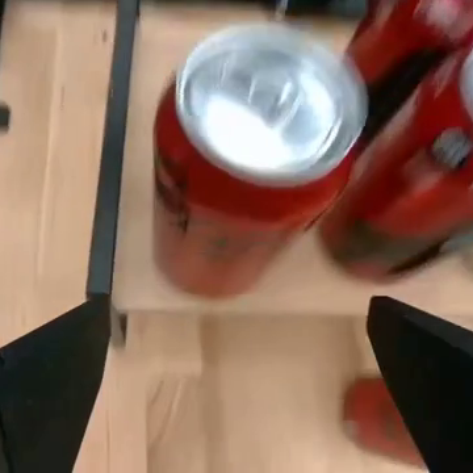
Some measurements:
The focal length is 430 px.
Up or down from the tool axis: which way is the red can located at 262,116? Up
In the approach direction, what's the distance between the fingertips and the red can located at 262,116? 3.4 centimetres
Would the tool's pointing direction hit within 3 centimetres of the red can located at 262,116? No
